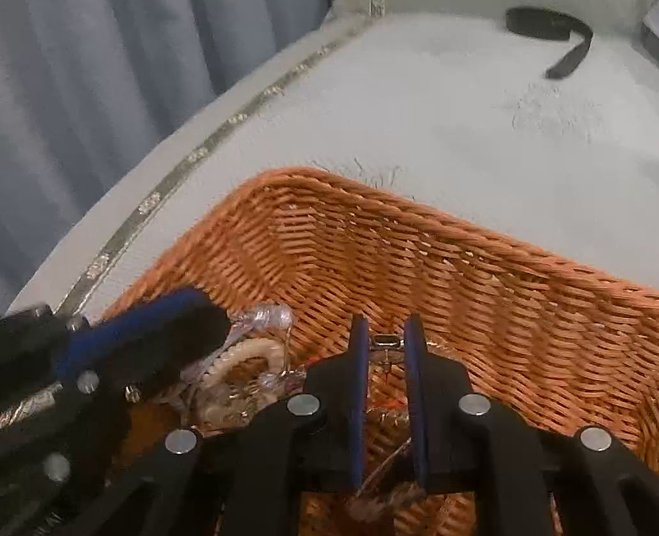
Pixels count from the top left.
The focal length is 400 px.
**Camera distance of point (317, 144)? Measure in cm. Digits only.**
38.0

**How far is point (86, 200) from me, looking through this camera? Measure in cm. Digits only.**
49.8

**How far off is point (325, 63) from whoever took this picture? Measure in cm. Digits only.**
56.9

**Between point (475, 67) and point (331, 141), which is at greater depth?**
point (475, 67)

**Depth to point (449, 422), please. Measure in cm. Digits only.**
7.7

